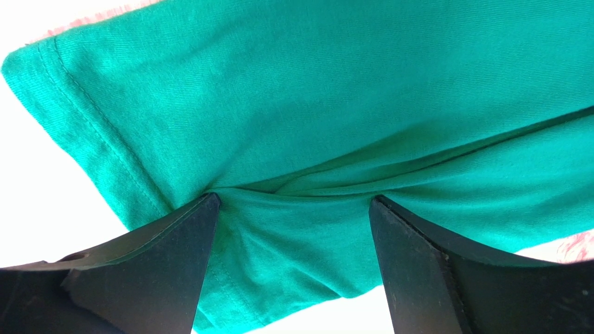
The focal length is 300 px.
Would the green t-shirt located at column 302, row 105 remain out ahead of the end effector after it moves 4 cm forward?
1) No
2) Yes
1
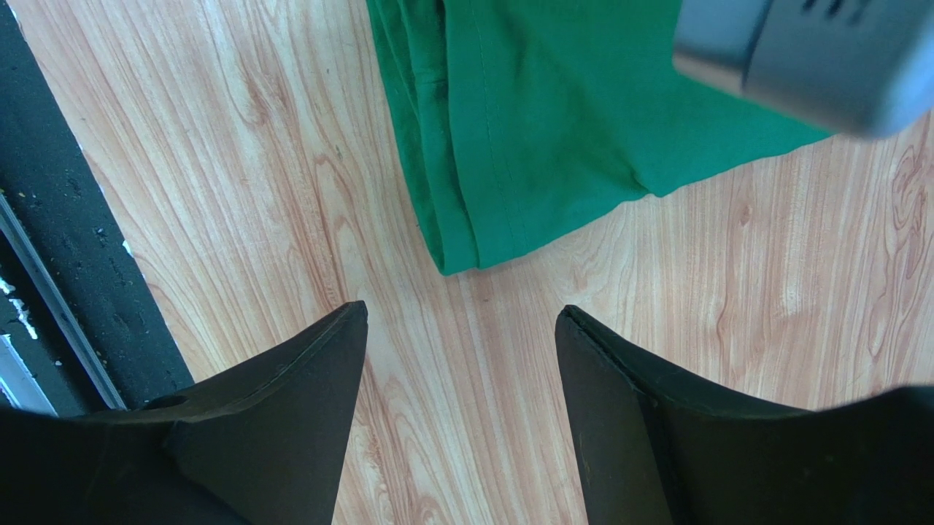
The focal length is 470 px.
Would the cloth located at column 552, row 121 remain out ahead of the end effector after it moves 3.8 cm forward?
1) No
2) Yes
2
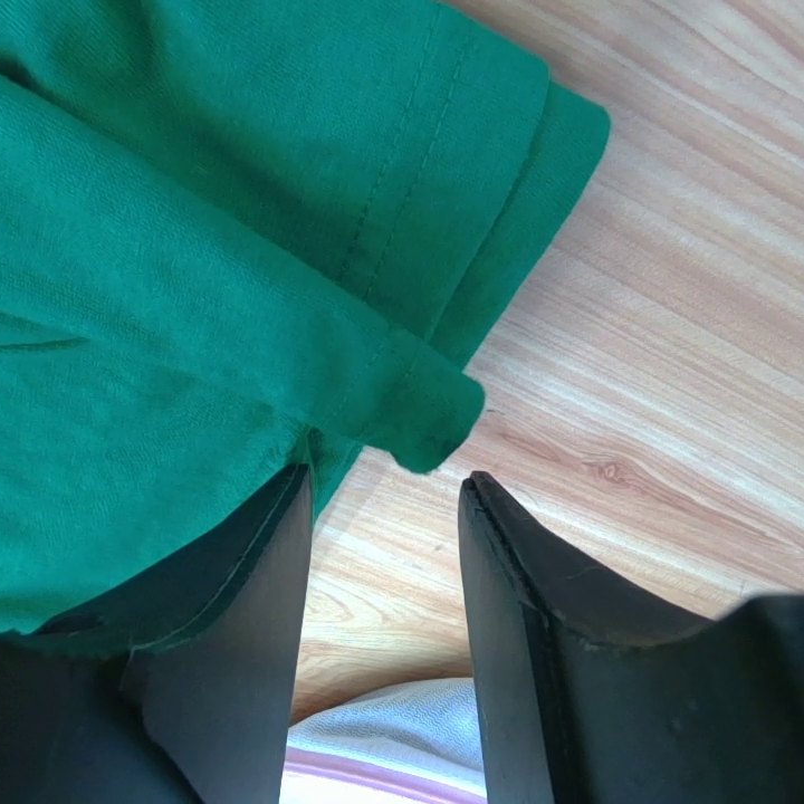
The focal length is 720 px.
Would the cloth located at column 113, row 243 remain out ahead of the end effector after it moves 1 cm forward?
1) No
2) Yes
2
